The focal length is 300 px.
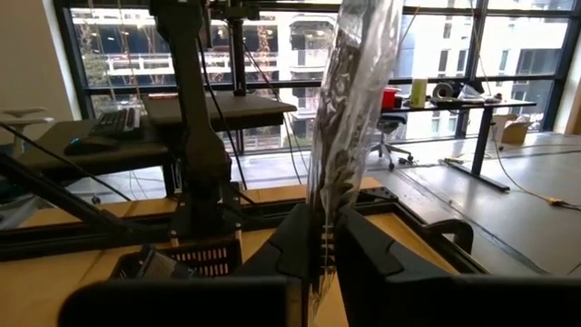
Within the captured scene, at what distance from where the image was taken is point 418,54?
3566 mm

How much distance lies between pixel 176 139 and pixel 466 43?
3952 millimetres

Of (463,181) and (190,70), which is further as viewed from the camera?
(463,181)

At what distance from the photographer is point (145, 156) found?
808 mm

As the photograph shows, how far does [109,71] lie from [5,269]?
3.191 m

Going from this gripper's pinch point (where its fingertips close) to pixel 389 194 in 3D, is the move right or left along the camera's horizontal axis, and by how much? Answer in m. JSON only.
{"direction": "right", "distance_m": 0.186}

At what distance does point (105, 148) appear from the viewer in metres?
0.784

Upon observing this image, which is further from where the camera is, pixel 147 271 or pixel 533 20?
pixel 533 20

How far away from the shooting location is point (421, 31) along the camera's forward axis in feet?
11.467

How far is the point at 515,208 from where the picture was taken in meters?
2.275

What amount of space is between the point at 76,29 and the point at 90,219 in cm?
331.9

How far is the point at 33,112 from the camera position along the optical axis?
226.2 cm

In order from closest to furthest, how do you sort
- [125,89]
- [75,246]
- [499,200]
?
1. [75,246]
2. [499,200]
3. [125,89]

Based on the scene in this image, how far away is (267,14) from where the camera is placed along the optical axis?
3.164m

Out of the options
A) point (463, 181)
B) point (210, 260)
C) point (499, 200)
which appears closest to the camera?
point (210, 260)

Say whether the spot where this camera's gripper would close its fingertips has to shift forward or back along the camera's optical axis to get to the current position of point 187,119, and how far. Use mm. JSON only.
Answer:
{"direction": "forward", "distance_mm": 358}

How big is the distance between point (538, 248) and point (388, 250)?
2.321 m

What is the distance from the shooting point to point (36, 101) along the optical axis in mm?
2646

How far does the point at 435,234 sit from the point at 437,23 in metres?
3.789

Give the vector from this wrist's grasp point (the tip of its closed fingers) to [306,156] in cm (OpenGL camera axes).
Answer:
(10.7, 9.4, -327.6)

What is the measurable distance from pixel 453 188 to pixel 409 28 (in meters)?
1.987

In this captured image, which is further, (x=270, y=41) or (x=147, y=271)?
(x=270, y=41)

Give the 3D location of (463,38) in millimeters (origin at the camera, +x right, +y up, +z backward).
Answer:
(2058, 1534, -3587)

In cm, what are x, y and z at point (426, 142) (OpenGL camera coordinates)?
(166.0, 27.0, -374.5)

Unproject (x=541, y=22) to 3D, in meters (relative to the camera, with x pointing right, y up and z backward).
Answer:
(3.110, 1.788, -3.695)

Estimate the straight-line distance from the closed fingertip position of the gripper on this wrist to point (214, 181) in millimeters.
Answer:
426

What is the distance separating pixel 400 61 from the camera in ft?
11.686
